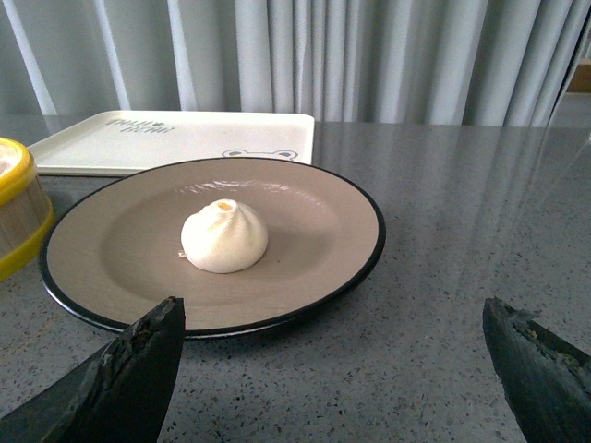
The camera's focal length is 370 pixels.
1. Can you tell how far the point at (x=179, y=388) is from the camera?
about 190 millimeters
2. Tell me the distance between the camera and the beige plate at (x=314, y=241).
about 268 millimeters
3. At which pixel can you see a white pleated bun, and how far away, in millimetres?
(x=224, y=239), 228 millimeters
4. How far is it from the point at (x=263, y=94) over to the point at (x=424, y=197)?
about 380 millimeters
